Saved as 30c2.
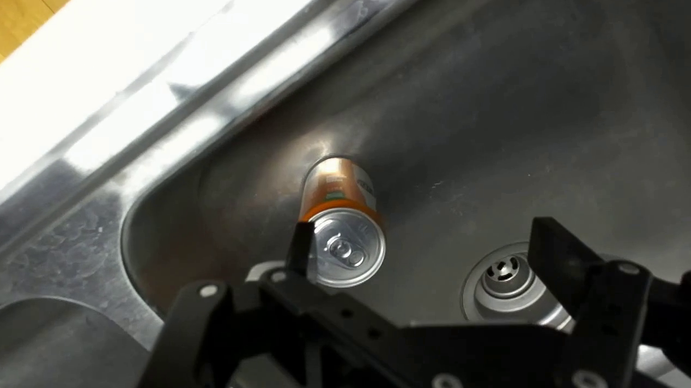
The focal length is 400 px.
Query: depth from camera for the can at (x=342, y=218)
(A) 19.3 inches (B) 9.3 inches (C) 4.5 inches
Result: (B)
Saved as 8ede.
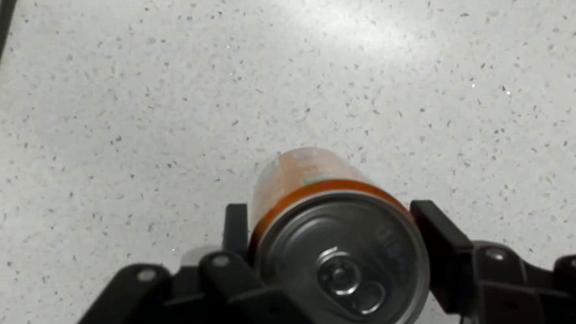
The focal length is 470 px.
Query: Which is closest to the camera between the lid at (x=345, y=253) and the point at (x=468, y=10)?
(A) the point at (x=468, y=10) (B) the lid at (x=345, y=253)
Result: (B)
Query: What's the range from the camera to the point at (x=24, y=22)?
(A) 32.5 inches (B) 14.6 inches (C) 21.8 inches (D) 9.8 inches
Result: (D)
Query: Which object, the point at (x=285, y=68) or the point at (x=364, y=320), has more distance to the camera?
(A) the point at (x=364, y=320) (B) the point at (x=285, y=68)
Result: (B)
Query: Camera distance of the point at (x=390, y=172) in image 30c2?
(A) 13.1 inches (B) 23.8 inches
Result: (A)
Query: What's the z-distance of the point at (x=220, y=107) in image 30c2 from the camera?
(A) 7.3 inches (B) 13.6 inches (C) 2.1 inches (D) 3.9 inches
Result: (A)
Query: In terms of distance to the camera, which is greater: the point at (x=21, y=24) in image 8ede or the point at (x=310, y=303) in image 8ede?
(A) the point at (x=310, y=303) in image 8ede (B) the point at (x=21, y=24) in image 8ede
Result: (B)
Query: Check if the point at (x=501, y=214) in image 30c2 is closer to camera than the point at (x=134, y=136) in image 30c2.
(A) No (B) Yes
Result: (A)
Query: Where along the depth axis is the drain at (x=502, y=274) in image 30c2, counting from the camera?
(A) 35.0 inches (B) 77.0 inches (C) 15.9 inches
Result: (C)
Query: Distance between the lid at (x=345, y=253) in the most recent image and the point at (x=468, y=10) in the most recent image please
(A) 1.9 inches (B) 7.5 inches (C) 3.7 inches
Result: (B)
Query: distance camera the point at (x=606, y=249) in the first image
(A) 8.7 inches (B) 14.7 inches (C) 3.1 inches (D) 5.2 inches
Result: (B)
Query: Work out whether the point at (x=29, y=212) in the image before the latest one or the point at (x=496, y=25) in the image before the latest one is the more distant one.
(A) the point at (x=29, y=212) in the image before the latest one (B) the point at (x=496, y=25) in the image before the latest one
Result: (B)
